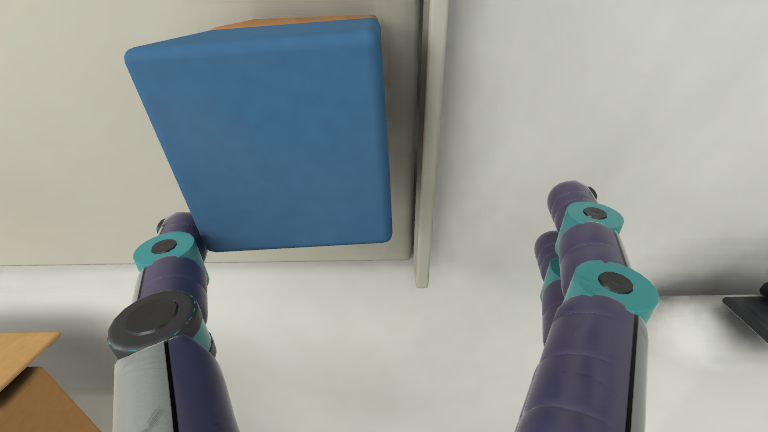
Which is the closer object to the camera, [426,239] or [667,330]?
[426,239]

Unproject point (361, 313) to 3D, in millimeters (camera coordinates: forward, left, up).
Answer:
(286, 19, -81)

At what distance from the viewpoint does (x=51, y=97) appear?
0.180 metres

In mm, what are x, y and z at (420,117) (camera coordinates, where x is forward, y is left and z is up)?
(176, -19, 50)

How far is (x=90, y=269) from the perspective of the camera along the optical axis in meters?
0.259

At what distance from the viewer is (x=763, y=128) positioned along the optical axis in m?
0.202

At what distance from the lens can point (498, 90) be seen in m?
0.190

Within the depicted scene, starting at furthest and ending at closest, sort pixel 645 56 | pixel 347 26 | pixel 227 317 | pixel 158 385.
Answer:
pixel 227 317
pixel 645 56
pixel 347 26
pixel 158 385

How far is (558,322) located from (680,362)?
254mm

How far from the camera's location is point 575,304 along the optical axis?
2.61 inches

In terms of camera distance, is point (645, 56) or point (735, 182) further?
point (735, 182)

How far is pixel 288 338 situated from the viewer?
30.3cm

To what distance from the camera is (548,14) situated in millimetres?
170

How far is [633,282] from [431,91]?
0.369 feet

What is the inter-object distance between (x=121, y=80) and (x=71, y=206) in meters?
0.097

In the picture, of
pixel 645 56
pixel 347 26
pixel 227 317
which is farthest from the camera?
pixel 227 317

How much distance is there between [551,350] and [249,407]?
39.1 centimetres

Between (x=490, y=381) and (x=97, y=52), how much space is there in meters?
0.385

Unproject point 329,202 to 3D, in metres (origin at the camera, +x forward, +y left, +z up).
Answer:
(0.100, 0.016, 0.004)

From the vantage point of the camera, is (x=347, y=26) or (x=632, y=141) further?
(x=632, y=141)

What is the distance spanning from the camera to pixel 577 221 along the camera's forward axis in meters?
0.090

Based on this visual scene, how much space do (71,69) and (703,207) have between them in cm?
38.1

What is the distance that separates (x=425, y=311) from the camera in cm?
28.5
